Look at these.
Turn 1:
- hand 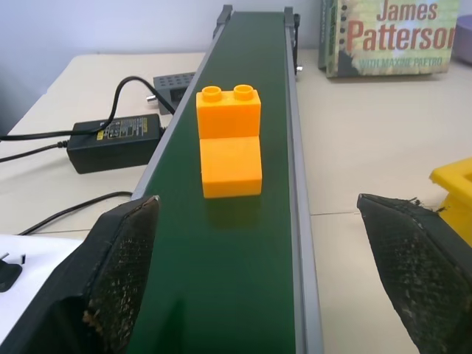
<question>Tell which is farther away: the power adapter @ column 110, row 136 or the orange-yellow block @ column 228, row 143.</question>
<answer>the power adapter</answer>
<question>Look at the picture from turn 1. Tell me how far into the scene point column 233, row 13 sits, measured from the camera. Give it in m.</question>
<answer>0.469 m</answer>
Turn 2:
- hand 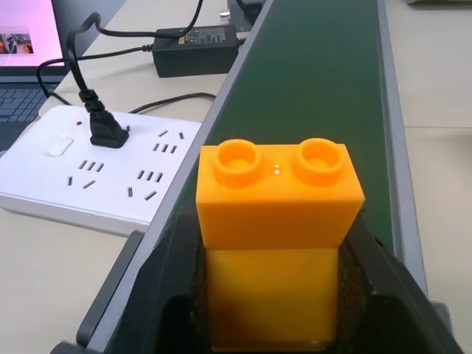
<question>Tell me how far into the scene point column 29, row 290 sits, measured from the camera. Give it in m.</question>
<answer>0.169 m</answer>
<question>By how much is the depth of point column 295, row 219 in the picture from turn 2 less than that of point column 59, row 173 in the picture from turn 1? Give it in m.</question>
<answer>0.231 m</answer>
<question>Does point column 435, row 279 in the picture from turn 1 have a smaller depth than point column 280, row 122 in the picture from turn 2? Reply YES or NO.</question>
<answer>YES</answer>
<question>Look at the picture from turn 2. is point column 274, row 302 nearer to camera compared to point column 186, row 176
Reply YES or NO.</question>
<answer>YES</answer>
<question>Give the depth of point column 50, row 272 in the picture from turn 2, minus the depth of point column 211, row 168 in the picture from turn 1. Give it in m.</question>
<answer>0.024 m</answer>
